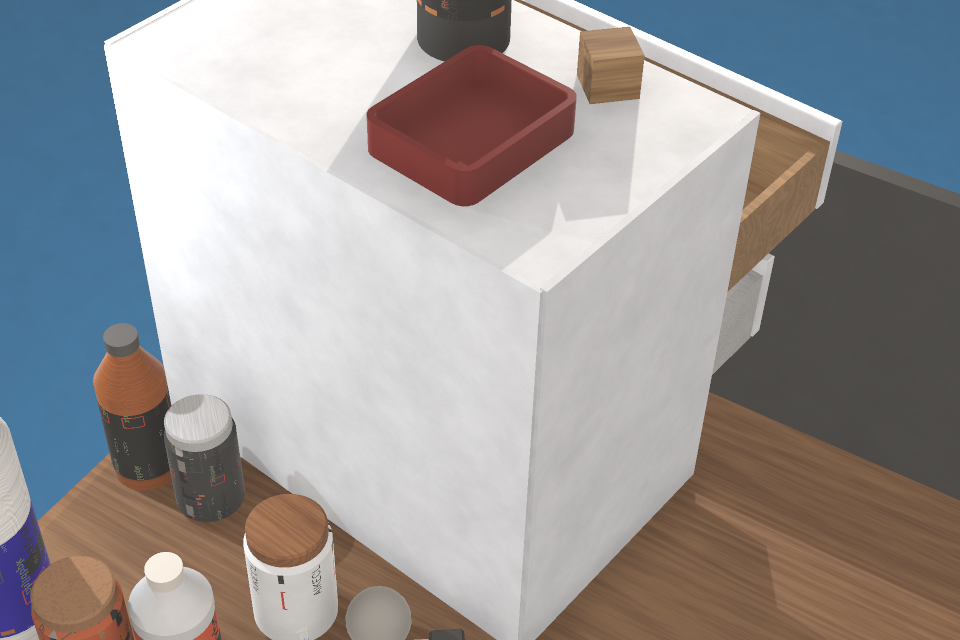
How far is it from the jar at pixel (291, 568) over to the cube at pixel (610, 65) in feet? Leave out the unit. 1.6
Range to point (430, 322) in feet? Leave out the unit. 3.6
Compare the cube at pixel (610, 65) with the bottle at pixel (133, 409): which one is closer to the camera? cube
